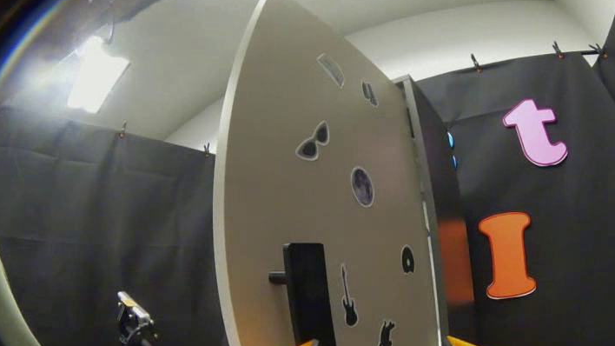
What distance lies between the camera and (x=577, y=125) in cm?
53.2

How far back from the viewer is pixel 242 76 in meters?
0.200

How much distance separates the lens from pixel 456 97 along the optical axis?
0.828 m

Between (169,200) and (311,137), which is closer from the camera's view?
(311,137)

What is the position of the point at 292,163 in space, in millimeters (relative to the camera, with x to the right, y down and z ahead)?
(-12, -8, 210)

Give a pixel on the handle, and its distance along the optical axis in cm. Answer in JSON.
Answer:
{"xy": [311, 291], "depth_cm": 15.7}

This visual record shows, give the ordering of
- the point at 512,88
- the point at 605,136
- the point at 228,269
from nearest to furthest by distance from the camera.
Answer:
the point at 228,269, the point at 605,136, the point at 512,88

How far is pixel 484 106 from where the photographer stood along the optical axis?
2.458ft

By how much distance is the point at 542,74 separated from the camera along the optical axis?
25.29 inches

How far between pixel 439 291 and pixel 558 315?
51.1 centimetres

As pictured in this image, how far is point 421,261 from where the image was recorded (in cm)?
33.9

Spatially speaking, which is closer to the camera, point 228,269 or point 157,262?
point 228,269

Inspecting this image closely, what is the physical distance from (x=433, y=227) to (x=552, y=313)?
0.552 meters

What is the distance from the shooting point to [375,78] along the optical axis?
0.416 metres

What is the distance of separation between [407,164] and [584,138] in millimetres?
655

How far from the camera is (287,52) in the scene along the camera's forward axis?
0.253 metres

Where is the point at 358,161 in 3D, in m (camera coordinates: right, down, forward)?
(0.053, -0.014, 0.289)

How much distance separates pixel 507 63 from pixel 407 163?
76.5 centimetres
